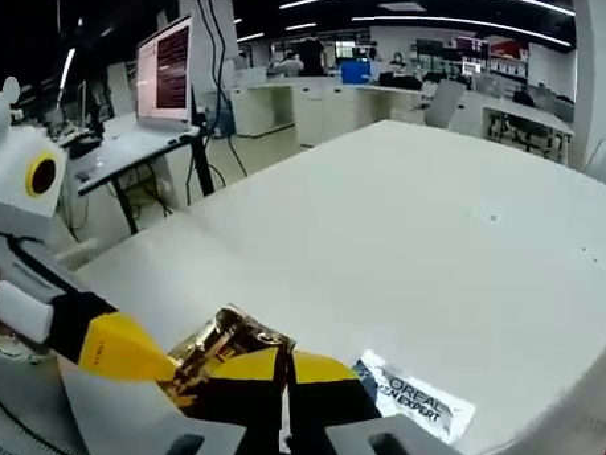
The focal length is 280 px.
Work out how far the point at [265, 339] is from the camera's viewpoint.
The photo places the point at [265, 339] at a depth of 13.1 cm.
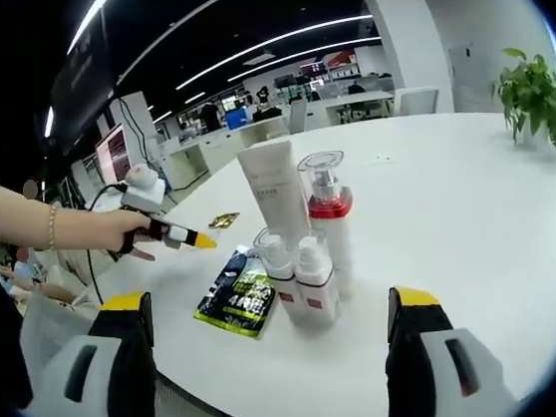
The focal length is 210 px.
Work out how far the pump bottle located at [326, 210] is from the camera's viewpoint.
The photo places the pump bottle located at [326, 210] at a depth of 18.0 cm.
